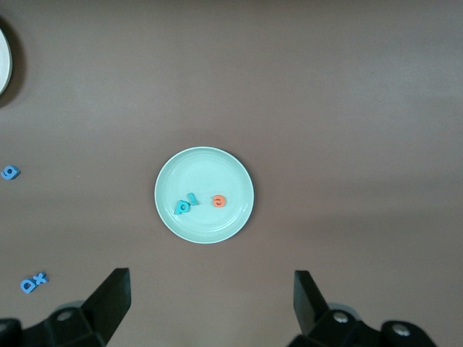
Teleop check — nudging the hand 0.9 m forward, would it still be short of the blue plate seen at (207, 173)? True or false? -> False.
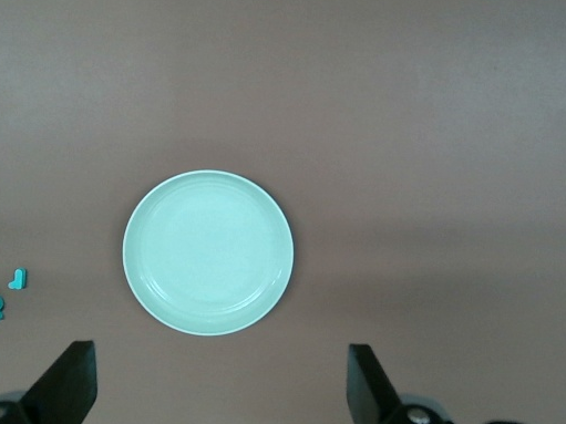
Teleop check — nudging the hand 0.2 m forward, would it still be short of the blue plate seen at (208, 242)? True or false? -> True.
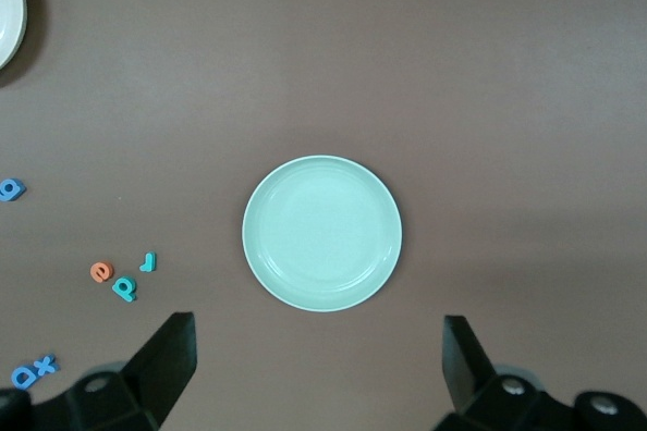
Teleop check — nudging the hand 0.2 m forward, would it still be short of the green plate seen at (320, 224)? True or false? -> True.
